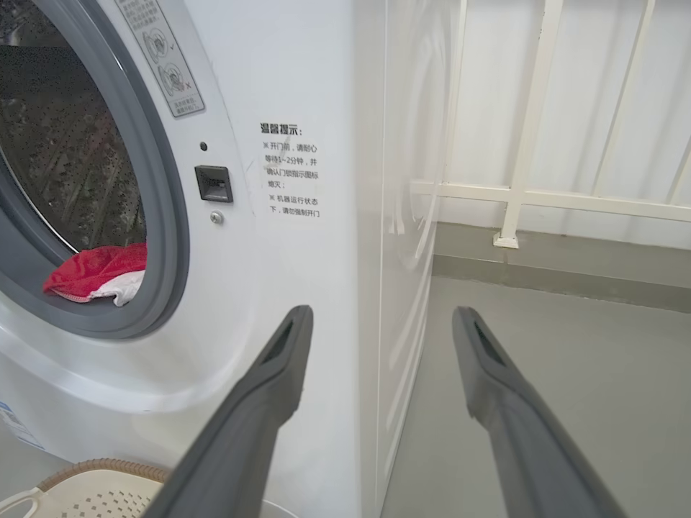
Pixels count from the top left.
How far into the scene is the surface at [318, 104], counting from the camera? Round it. 16 cm.
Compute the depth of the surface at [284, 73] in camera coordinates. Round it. 16 cm.
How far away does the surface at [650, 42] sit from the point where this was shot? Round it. 74 cm.
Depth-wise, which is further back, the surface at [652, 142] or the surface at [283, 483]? The surface at [652, 142].
